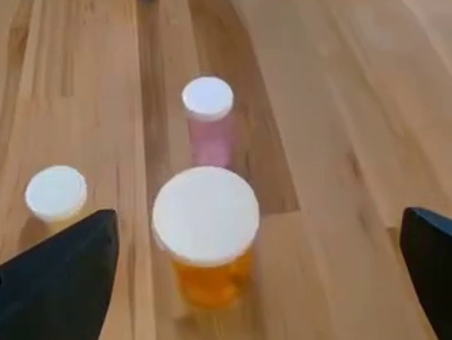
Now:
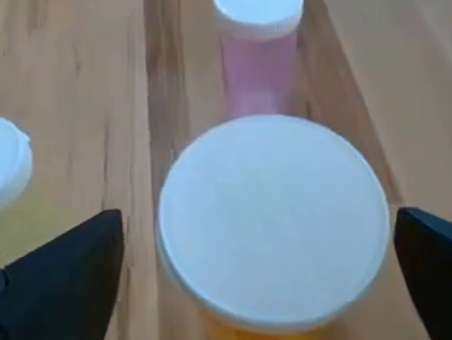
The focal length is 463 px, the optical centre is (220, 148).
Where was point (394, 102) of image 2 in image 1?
[301, 146]
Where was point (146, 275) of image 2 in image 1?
[145, 254]
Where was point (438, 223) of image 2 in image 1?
on the gripper
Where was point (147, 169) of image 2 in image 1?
[144, 188]
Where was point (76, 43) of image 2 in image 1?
[95, 105]
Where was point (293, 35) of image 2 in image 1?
[228, 116]
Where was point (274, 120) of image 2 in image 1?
[209, 170]
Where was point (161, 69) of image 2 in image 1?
[153, 124]
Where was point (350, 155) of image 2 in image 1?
[243, 187]
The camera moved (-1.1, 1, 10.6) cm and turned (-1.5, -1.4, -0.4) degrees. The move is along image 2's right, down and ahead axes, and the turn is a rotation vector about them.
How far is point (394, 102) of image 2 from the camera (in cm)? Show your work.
In image 1: (301, 146)
Lens distortion: small
Without the rotation = (301, 146) rotated by (1.5, 1.4, 0.4) degrees = (313, 134)
Shift in x = 313 − 394 = -81 px
Pixels from centre = 313 − 220 = 93 px
Depth = (focal length × move right − pixels from centre × move ahead) / shift = (463 × (-1.1) − 93 × 10.6) / (-81) = (-509.3 − 985.8) / (-81) = -1495.1 / (-81) = 18.5 cm
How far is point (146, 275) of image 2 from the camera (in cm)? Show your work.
In image 1: (145, 254)
Lens distortion: small
Without the rotation = (145, 254) rotated by (1.5, 1.4, 0.4) degrees = (156, 240)
Shift in y = 240 − 275 = -35 px
Pixels from centre = 240 − 148 = 92 px
Depth = (focal length × move down − pixels from centre × move ahead) / shift = (463 × 1 − 92 × 10.6) / (-35) = (463 − 975.2) / (-35) = -512.2 / (-35) = 14.6 cm
